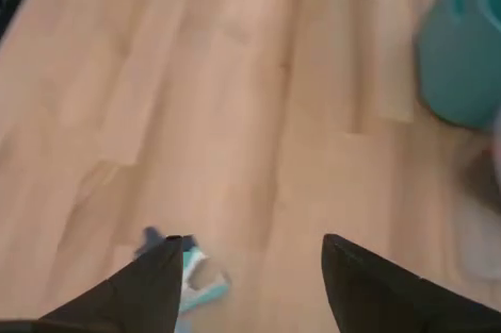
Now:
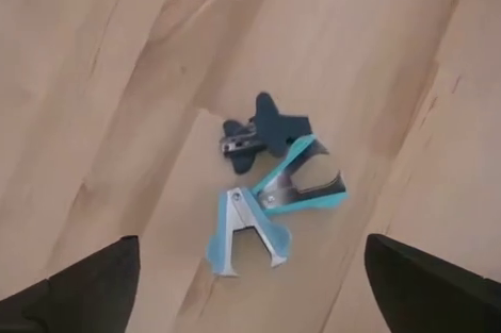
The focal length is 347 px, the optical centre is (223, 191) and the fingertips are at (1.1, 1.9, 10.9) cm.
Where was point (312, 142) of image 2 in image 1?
[200, 251]
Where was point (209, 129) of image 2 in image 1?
[124, 257]
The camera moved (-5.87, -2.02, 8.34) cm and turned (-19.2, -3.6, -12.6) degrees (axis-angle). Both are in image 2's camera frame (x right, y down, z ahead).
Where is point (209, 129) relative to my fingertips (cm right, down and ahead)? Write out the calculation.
Same point in image 1: (124, 257)
Lens distortion: small
Without the rotation = (124, 257) rotated by (19.2, 3.6, 12.6) degrees = (148, 120)
Disparity in x = 148 - 209 = -61 px
Pixels from centre = 148 - 223 = -75 px
Depth = (focal length * move right - pixels from centre * move ahead) / disparity = (347 * (-5.87) - (-75) * 8.34) / (-61) = (-2036.89 - (-625.5)) / (-61) = -1411.39 / (-61) = 23.1 cm
Right of the camera = (x - centre x) * depth / focal length = (209 - 223) * 23.1 / 347 = -0.9 cm
Down from the camera = (y - centre y) * depth / focal length = (129 - 191) * 23.1 / 347 = -4.1 cm
Offset = (right, down, depth) - fingertips = (-0.9, -4.1, 23.1) - (1.1, 1.9, 10.9) = (-2.0, -6.0, 12.2) cm
Would the fingertips close on that exact spot? no
